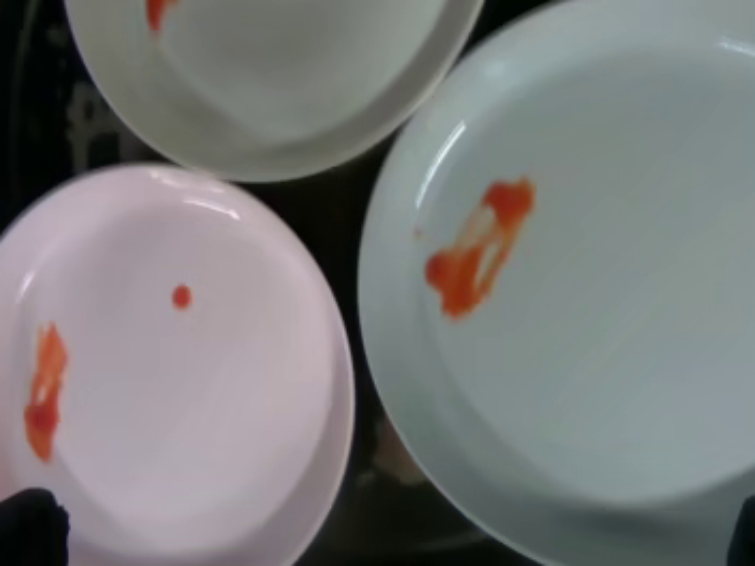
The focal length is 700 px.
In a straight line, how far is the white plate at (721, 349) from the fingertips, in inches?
6.7 inches.
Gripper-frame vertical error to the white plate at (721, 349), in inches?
1.8 inches down.
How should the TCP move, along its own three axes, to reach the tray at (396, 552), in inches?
0.0 inches to the right; 5.9 inches down; 5.5 inches forward.
